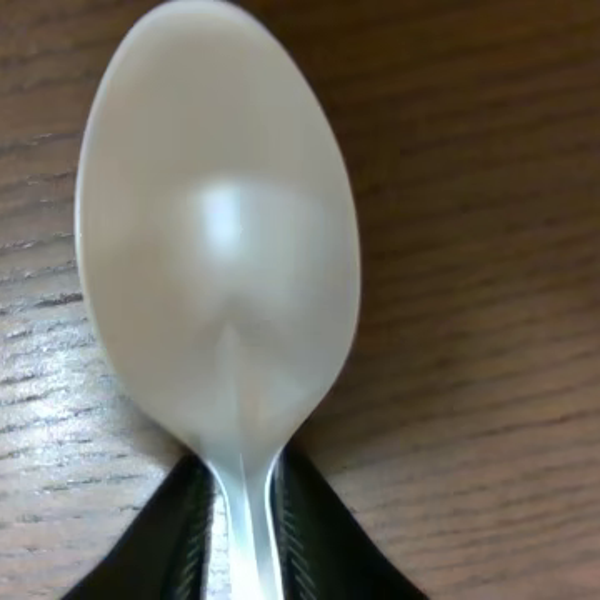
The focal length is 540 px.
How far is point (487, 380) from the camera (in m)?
0.086
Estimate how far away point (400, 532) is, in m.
0.097
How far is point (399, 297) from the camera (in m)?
0.082
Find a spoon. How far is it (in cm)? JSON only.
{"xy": [219, 232], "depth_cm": 7.6}
